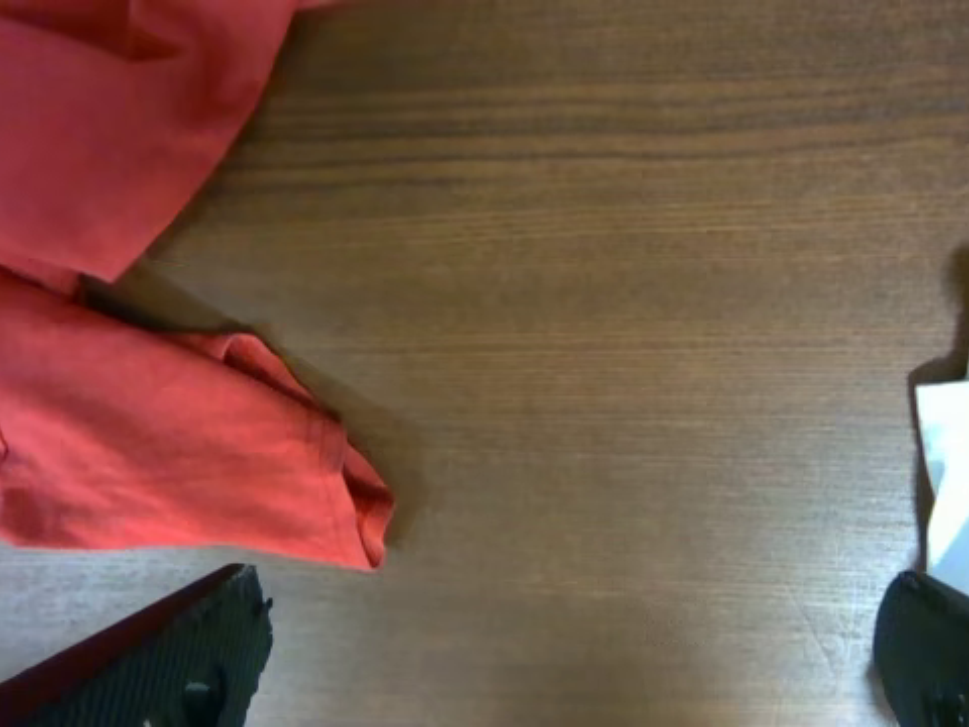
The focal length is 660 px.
the fabric near [126, 437] offset from fingertips along pointing direction: 0.174 meters
the fabric near [126, 437] left-right offset from the fingertips: Left 0.198 meters
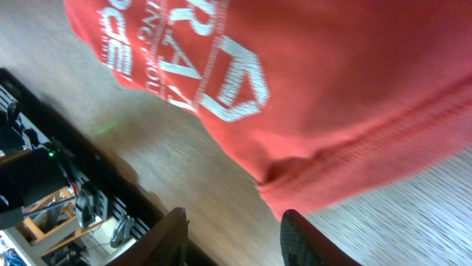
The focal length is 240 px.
the fabric near [323, 83] offset from fingertips along pointing direction: 0.066 meters
the fabric near [323, 83] left-right offset from the fingertips: Right 0.051 meters
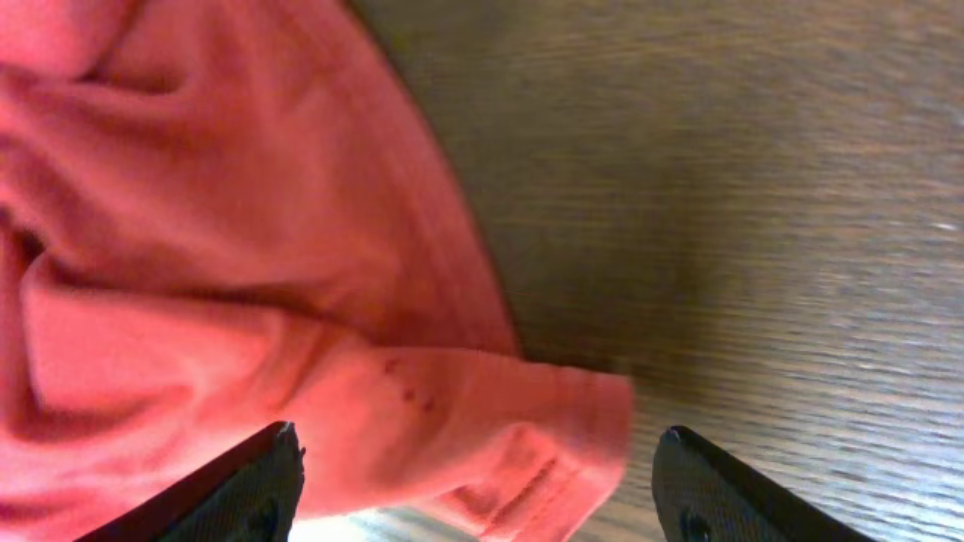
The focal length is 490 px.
the fabric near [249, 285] offset from fingertips along pointing direction: 0.072 meters
the fabric left-right offset from the fingertips: Left 0.076 meters
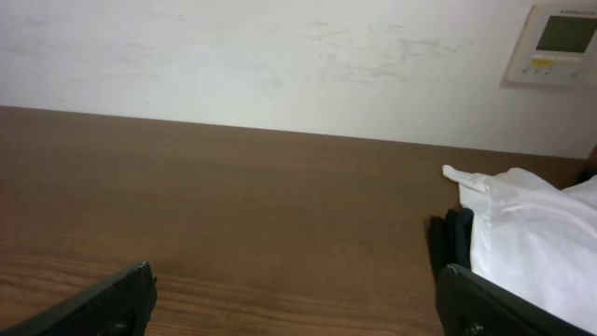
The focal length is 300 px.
the fabric near [534, 239] offset from fingertips along pointing direction: 0.200 meters
the fabric near [534, 239] left-right offset from the fingertips: Right 0.264 meters
